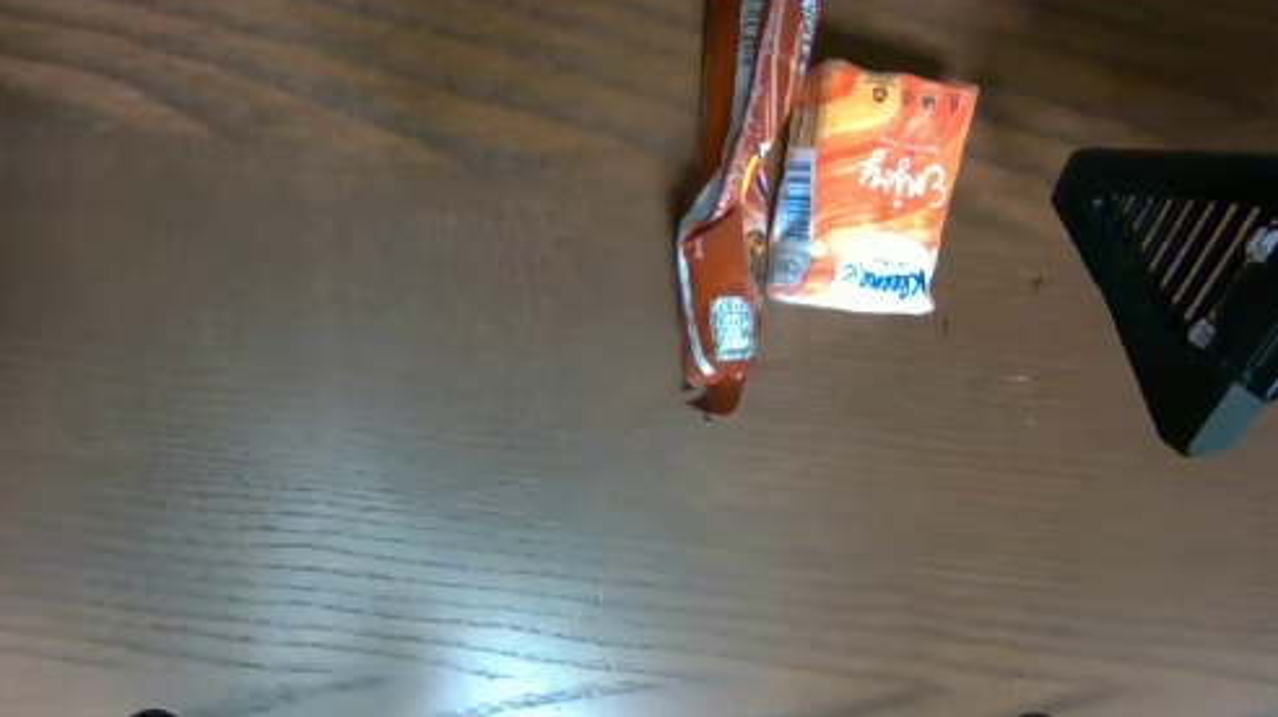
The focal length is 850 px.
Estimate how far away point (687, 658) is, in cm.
32.4
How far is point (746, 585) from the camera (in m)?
0.321
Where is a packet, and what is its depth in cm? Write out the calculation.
Pixel: (879, 131)
Endpoints: (846, 311), (890, 74)
Apparent size = √((890 − 846)² + (311 − 74)²) = 241 px
Physical size ≈ 7.2 cm
Distance from the camera = focal length × physical size / apparent size = 850 × 7.2 / 241 = 25.4 cm
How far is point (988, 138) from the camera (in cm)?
29.4
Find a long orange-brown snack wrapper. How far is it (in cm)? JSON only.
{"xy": [757, 42], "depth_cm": 24.6}
